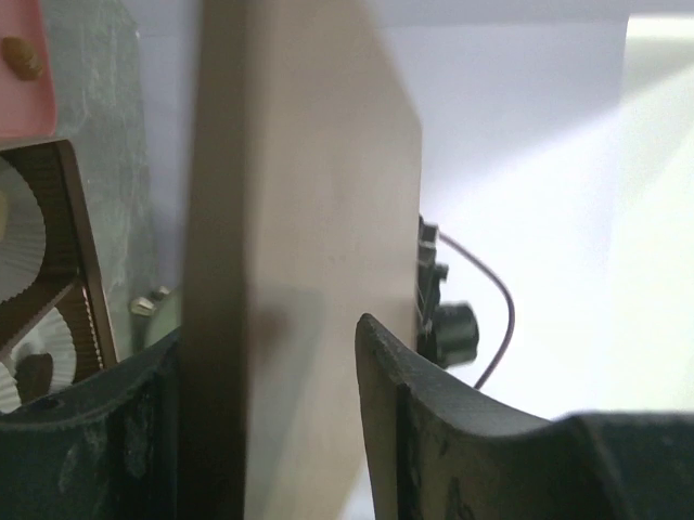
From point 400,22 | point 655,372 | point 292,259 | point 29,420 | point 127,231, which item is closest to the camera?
point 29,420

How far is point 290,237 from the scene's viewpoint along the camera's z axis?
0.13 metres

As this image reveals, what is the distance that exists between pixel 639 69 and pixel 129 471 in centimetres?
105.9

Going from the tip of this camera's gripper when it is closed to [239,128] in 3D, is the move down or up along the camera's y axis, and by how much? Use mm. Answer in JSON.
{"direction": "up", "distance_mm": 49}

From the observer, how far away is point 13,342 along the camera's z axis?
23.1 cm

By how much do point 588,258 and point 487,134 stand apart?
31.2 cm

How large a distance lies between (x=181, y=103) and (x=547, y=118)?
64.7 centimetres

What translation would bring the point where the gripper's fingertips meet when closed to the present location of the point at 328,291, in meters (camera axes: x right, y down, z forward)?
(0.012, -0.007, 0.016)

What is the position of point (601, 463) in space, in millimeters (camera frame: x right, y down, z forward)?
(18, 14, 34)

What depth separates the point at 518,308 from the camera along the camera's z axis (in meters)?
0.92

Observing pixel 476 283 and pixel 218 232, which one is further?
pixel 476 283

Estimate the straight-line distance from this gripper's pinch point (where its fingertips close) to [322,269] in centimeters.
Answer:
2.1

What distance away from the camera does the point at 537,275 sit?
36.10 inches

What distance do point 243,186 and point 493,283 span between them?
2.785ft

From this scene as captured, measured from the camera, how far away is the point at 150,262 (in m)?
0.69

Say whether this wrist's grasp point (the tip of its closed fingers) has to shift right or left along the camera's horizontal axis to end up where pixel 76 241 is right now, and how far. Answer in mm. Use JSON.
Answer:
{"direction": "left", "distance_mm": 171}

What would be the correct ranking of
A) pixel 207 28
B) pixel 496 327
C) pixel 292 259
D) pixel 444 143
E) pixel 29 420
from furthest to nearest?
1. pixel 496 327
2. pixel 444 143
3. pixel 292 259
4. pixel 207 28
5. pixel 29 420

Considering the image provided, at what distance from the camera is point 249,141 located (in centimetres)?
10.8

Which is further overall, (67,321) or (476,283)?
(476,283)

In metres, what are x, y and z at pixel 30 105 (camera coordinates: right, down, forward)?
(-0.253, -0.124, 0.352)

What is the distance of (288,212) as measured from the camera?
131 millimetres

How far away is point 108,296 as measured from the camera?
50.5 cm

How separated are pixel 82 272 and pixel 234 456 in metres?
0.27

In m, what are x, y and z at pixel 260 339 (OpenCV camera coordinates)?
(-0.022, 0.020, 0.116)

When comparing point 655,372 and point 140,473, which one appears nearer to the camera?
point 140,473

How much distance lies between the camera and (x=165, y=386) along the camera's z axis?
8.9 cm

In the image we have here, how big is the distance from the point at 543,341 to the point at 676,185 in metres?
0.39
